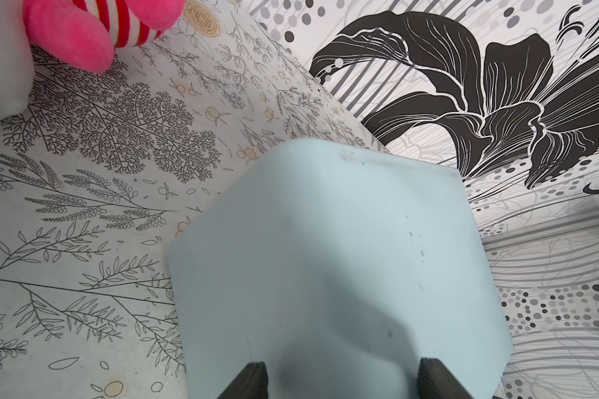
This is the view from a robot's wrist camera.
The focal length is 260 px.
The gripper is lined up with the pink plush toy once it moves 13.9 cm left and 11.4 cm up.
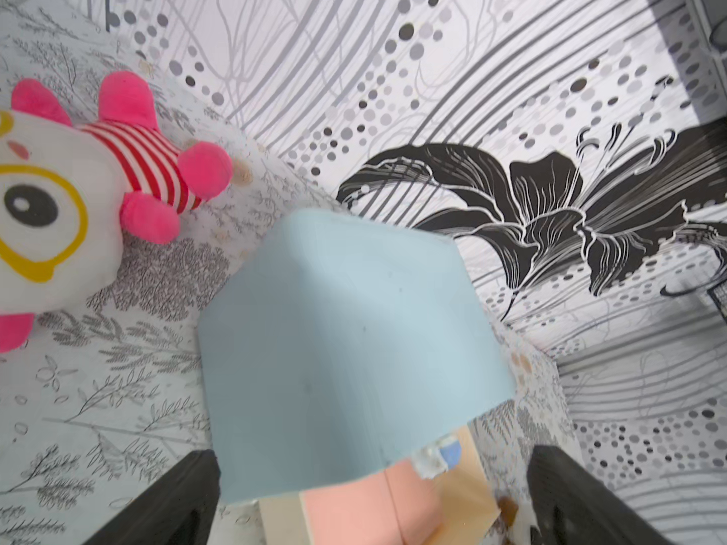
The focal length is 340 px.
The gripper is lined up with the plush toy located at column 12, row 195 once it moves 18.3 cm left and 4.1 cm up.
